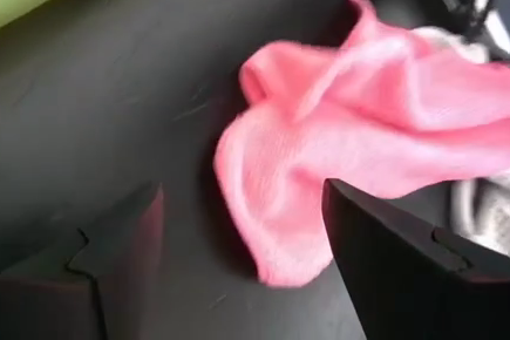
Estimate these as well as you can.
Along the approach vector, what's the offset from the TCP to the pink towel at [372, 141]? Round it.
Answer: 10 cm
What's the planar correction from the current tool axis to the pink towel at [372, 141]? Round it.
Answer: 8 cm to the right and 2 cm down
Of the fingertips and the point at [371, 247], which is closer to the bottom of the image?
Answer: the point at [371, 247]
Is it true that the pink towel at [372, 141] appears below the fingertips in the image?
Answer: no
